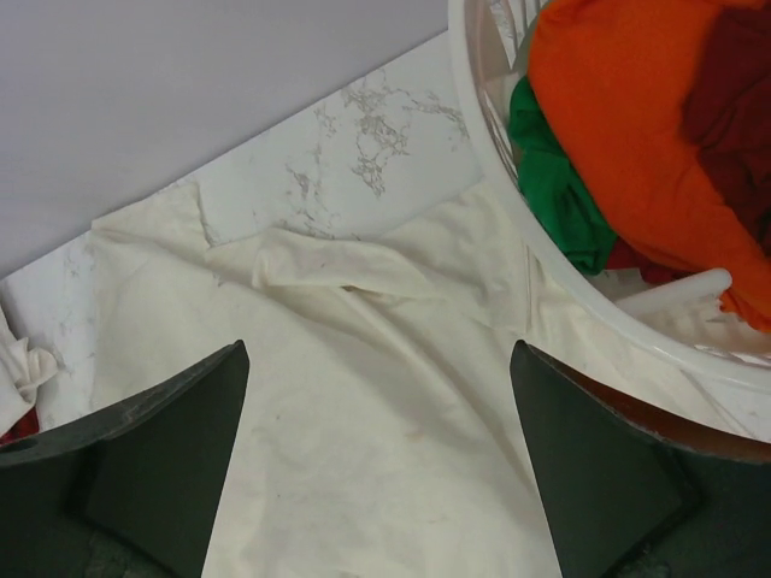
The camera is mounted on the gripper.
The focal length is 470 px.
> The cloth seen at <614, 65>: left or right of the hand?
Right
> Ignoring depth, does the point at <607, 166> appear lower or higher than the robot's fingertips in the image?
Higher
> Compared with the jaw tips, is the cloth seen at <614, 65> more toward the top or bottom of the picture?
Top
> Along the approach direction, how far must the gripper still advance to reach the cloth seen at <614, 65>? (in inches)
10.0 in
